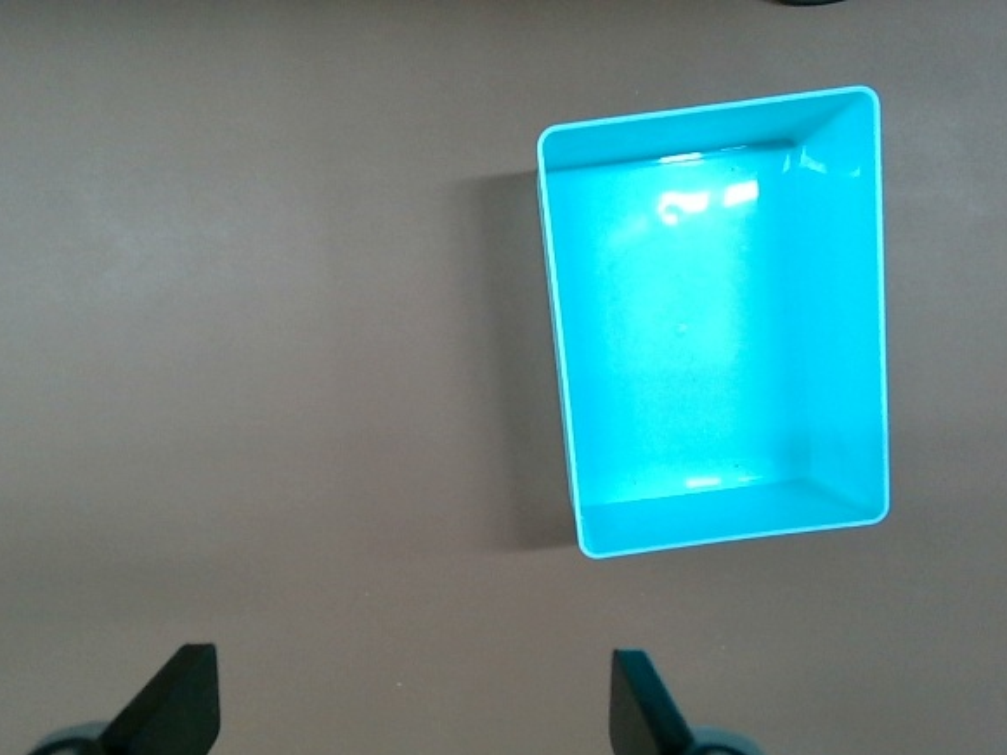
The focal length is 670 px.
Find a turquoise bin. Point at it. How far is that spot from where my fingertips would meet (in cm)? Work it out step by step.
Where the fingertips would meet: at (421, 662), depth ≈ 16.4 cm
Turquoise bin: at (713, 232), depth ≈ 57.6 cm
Ahead = object depth - fingertip depth = 57.6 - 16.4 = 41.2 cm
Right of the fingertips ≈ 22.4 cm
Down from the fingertips ≈ -22.0 cm
Distance = √(ahead² + right² + down²) = √(41.2² + 22.4² + (-22.0)²) = 51.8 cm
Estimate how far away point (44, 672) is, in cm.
64.2
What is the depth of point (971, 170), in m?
0.565
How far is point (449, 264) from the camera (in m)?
0.580
